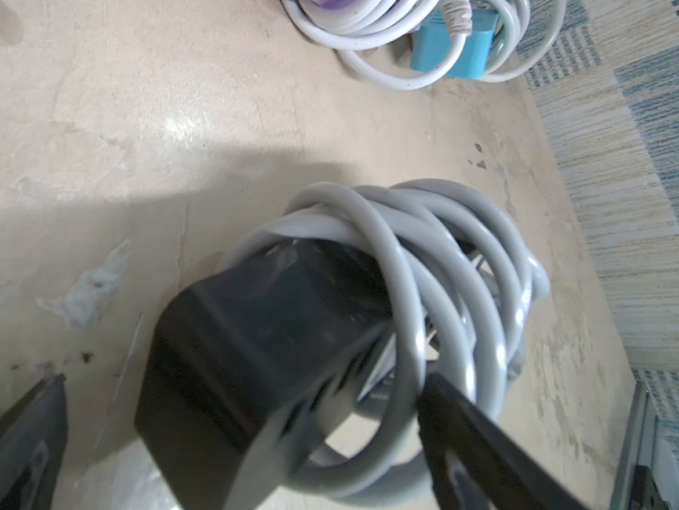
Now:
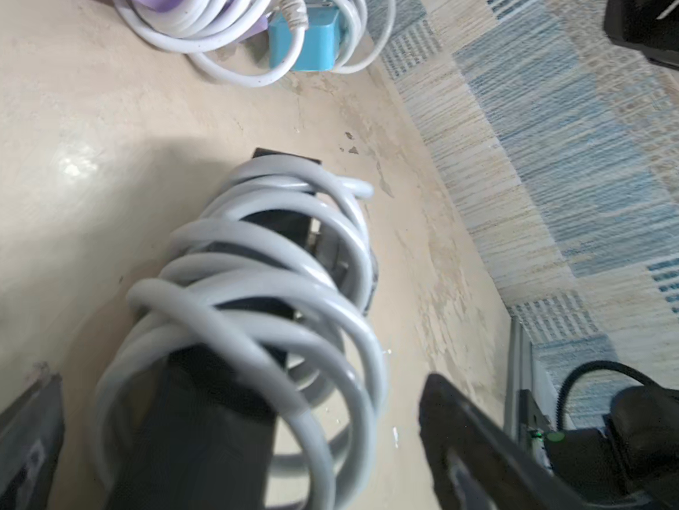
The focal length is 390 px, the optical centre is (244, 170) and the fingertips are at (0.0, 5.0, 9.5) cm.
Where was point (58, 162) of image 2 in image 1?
[232, 141]
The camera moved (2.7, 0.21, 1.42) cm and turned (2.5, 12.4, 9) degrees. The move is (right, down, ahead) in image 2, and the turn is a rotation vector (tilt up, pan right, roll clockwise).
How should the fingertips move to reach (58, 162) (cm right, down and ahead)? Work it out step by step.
In image 1: (232, 141)
Lens distortion: small
With the camera's turn undone = (232, 141) rotated by (-2.5, -12.4, -9) degrees = (143, 166)
Parallax in x = 143 - 58 = 85 px
Pixels from centre = 143 - 244 = -101 px
Depth = (focal length * move right - pixels from centre * move ahead) / parallax = (390 * 2.7 - (-101) * 1.42) / 85 = (1053 - (-143.42)) / 85 = 1196.42 / 85 = 14.1 cm
Right of the camera = (x - centre x) * depth / focal length = (58 - 244) * 14.1 / 390 = -6.7 cm
Down from the camera = (y - centre y) * depth / focal length = (162 - 170) * 14.1 / 390 = -0.3 cm
Offset = (right, down, depth) - fingertips = (-6.7, -0.3, 14.1) - (0.0, 5.0, 9.5) = (-6.7, -5.3, 4.6) cm
Would closing now pinch that exact spot? no
